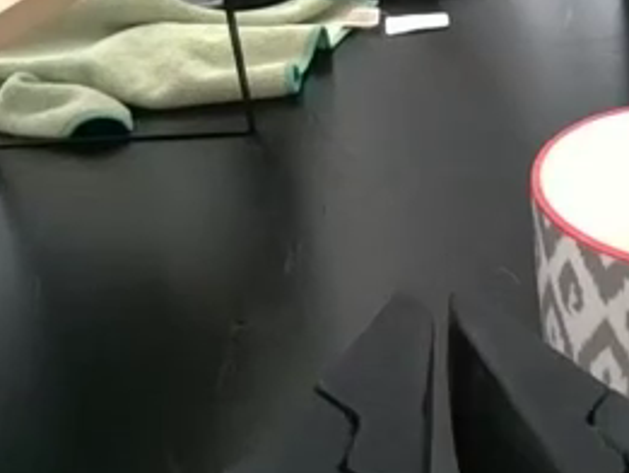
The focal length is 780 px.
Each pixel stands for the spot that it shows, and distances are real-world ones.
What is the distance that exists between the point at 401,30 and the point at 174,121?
203 millimetres

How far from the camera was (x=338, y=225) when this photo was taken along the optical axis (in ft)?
1.284

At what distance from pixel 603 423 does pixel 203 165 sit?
423 mm

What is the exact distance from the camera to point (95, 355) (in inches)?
13.42

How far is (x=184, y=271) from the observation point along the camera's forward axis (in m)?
0.383

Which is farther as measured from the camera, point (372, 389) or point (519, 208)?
point (519, 208)

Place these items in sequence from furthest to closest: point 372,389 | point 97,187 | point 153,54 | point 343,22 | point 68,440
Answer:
point 343,22 > point 153,54 > point 97,187 > point 68,440 > point 372,389

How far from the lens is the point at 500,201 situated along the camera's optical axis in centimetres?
38.3

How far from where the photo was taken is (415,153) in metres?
0.441

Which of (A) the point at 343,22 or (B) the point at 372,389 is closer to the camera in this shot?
(B) the point at 372,389

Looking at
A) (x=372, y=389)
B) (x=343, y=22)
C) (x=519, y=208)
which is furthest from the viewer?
(x=343, y=22)

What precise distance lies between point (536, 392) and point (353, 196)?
342 millimetres

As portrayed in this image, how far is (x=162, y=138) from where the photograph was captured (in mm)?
516

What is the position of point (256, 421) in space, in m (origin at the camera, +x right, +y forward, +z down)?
(-0.020, 0.290, 0.067)

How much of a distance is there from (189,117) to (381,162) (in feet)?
0.535

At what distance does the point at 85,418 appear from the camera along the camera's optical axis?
30.9 cm

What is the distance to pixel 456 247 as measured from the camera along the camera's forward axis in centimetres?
35.8

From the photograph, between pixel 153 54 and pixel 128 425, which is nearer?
pixel 128 425

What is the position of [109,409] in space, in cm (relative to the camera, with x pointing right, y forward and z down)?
(-7.8, 31.1, 6.6)

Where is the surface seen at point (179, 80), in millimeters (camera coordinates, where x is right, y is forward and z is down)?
(-93, 549, -109)

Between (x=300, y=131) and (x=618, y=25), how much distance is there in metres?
0.254

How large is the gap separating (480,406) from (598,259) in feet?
0.309

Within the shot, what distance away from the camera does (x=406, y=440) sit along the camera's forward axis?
6.6 centimetres
